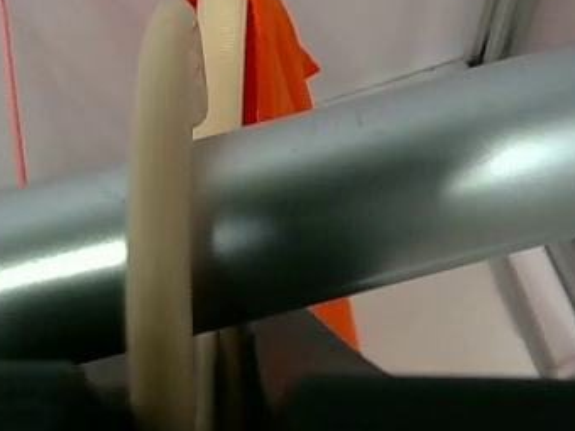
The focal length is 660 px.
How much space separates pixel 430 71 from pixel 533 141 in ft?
2.002

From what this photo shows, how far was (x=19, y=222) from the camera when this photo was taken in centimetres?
7.5

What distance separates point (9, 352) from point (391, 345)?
20.06 inches

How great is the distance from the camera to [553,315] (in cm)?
55.3

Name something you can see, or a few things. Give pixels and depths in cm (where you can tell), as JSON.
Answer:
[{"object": "rail", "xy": [476, 171], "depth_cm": 7.5}, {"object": "cream hanger", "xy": [164, 180]}]

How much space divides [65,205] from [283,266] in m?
0.027

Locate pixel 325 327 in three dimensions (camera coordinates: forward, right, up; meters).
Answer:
(0.095, 0.005, -0.015)

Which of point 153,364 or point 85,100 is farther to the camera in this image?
point 85,100

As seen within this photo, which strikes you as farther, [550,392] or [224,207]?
[224,207]

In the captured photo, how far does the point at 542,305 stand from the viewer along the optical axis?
0.558 meters

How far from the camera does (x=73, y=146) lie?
0.596 metres

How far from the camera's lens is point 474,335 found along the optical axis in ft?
1.832

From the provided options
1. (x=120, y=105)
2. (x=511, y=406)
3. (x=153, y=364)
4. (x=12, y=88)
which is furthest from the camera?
(x=120, y=105)

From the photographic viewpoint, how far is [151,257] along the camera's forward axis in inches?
2.52

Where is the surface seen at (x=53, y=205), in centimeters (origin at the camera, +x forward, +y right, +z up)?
(7.7, -2.8, 0.1)

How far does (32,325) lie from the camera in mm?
73

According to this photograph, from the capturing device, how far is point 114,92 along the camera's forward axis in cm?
54.4

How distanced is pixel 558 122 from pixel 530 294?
518 millimetres
